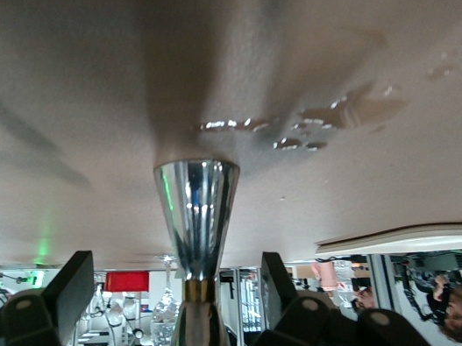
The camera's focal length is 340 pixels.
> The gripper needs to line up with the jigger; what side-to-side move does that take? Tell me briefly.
Approximately 10 mm right.
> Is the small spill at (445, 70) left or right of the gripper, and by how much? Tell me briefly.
I'd say 73 mm right.
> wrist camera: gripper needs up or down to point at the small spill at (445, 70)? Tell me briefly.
In the picture, up.
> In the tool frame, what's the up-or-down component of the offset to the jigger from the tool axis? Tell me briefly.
Moving 47 mm up aligns it.
